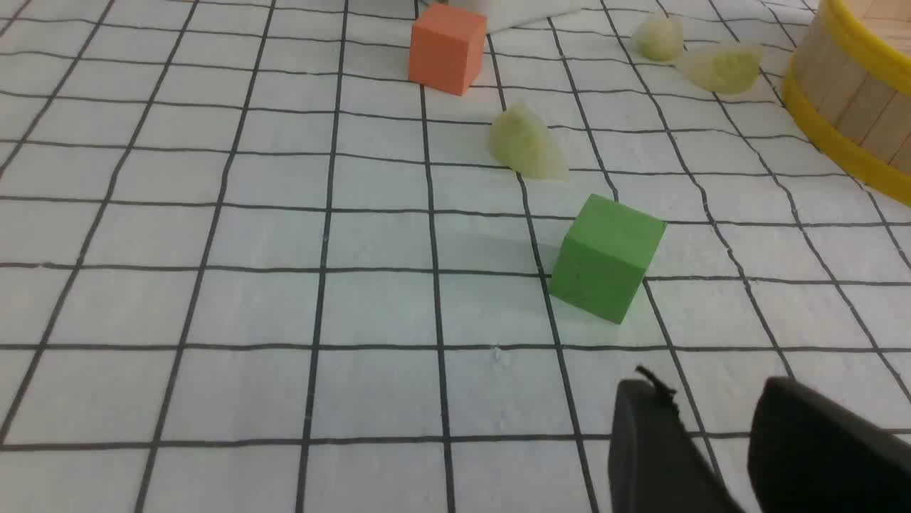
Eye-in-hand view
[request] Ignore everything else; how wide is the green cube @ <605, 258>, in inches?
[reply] Maybe 1.4 in.
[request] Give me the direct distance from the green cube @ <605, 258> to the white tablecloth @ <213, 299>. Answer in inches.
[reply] It's about 6.1 in.
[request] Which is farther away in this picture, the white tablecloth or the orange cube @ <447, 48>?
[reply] I think the orange cube.
